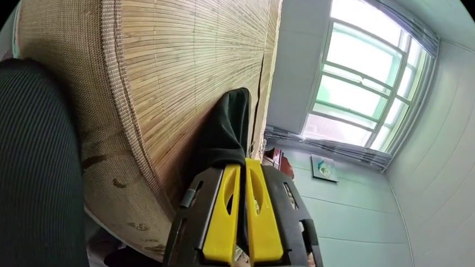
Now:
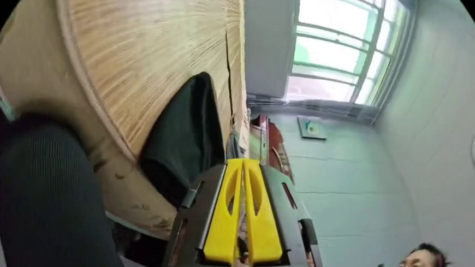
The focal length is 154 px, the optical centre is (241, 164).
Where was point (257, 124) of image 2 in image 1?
[271, 156]
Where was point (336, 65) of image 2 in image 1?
[356, 108]
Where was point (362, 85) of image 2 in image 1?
[379, 132]
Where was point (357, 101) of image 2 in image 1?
[372, 147]
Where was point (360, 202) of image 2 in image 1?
[361, 250]
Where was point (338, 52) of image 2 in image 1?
[359, 95]
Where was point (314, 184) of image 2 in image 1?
[319, 226]
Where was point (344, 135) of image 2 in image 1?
[354, 179]
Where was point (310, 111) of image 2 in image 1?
[325, 152]
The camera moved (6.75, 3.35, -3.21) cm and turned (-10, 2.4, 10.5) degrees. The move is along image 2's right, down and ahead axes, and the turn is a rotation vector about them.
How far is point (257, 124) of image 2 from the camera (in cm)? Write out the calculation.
In image 1: (271, 156)
Lens distortion: small
With the camera's turn undone = (271, 156) rotated by (10, -2.4, -10.5) degrees = (261, 124)
Parallax in x = 261 - 257 = 4 px, too small to triangulate
Depth by eye ≈ 312.3 cm
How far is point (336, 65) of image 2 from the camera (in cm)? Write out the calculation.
In image 1: (356, 108)
Lens distortion: too large to triangulate
Depth by eye ≈ 274.3 cm
